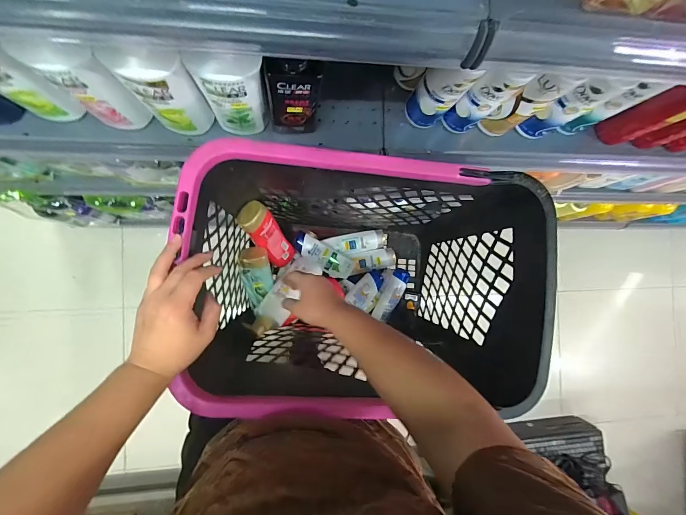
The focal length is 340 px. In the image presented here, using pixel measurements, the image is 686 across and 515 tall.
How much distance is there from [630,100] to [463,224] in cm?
33.2

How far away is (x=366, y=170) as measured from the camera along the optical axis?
21.17 inches

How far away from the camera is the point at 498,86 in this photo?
47.6 cm

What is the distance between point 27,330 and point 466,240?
62.13 inches

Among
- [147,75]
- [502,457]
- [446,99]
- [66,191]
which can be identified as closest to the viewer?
[502,457]

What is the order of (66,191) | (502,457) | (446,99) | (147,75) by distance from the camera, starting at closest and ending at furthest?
(502,457) < (147,75) < (446,99) < (66,191)

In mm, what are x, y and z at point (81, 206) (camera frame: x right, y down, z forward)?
(-717, -140, 936)

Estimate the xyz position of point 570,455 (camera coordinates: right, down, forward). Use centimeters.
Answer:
(89.7, 78.2, 134.5)

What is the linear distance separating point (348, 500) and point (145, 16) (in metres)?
0.437

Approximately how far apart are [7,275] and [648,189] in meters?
2.170

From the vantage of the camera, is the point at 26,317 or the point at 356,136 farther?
the point at 26,317

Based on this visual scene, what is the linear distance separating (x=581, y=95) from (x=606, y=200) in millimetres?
811

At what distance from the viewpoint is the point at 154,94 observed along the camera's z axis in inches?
16.48

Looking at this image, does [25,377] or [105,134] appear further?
[25,377]

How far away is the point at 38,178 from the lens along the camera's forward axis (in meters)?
0.820

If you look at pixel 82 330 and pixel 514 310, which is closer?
pixel 514 310

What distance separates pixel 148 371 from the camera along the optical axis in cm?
39.1

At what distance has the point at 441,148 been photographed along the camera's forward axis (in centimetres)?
71.3

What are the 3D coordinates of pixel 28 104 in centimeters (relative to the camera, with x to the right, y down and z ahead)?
(-43.1, -21.0, 46.8)

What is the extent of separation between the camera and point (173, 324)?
406 millimetres

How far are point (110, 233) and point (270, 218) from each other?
894mm

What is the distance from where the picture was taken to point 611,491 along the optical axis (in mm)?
1270

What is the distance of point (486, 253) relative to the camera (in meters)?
0.669
